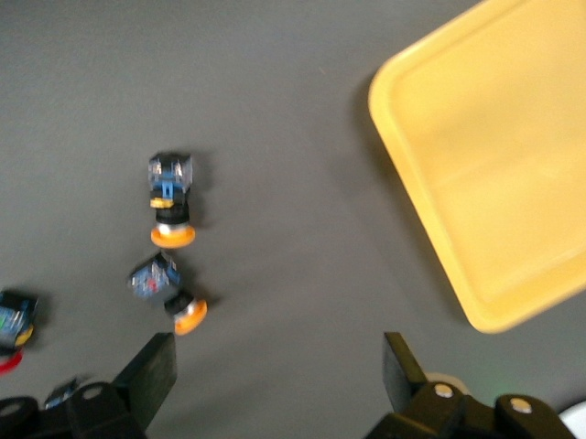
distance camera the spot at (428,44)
About 280 millimetres
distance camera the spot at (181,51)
About 284 millimetres
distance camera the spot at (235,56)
About 290 millimetres
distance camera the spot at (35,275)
About 343 millimetres
